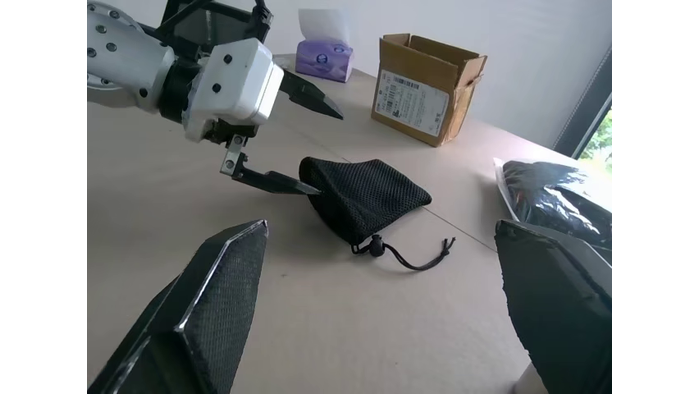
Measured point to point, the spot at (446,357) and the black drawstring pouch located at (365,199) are 158mm apart.
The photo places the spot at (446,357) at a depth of 227mm.
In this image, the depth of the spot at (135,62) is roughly 209mm.
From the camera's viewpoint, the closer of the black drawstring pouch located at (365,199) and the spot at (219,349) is the spot at (219,349).
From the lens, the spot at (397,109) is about 522mm away.
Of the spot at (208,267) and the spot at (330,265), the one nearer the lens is the spot at (208,267).
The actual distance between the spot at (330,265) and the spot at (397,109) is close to 329mm.
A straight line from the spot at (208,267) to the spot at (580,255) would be 80mm long.
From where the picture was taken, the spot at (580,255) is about 70mm away.
